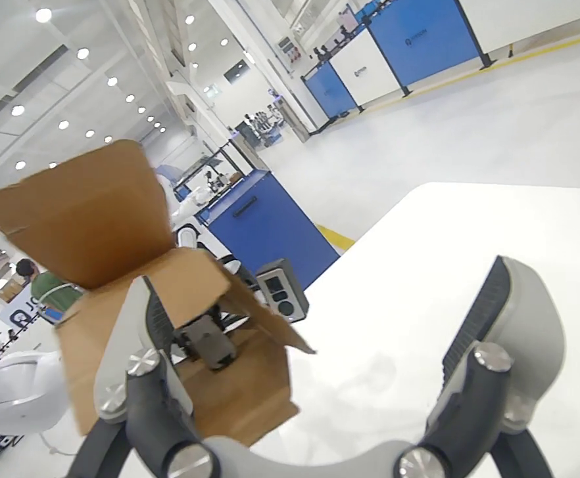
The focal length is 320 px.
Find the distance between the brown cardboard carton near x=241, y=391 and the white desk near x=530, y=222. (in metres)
Around 0.53 m.
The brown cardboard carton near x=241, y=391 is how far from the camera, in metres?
Around 0.18 m.
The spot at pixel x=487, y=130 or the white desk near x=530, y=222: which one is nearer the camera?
The white desk near x=530, y=222.
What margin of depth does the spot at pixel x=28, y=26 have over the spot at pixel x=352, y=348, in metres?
Around 3.50 m.
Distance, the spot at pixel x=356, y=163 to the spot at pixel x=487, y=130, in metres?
Around 1.62 m.
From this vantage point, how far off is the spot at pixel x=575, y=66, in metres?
Around 2.11 m.
